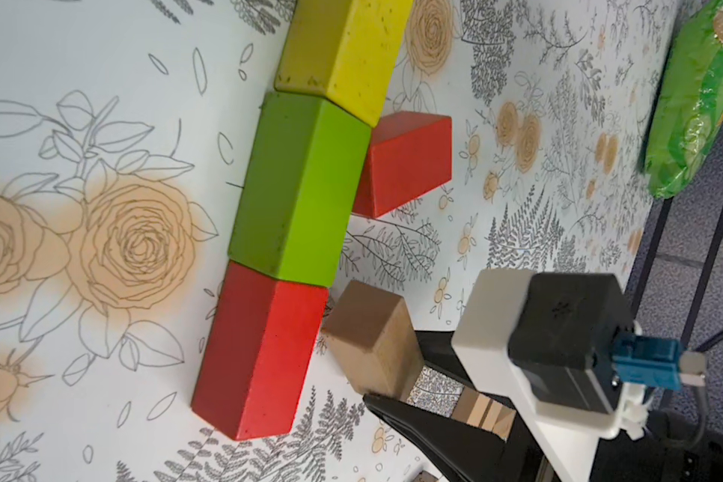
wondering how long the red block at 271,313 is
=> Approximately 5.7 centimeters
In three-dimensional space, how far apart are the green block at 310,139 and the green crisp bag at 705,61?
=> Approximately 58.6 centimeters
Estimate the distance from the camera to the red block at 271,313.
=> Approximately 18.0 centimeters
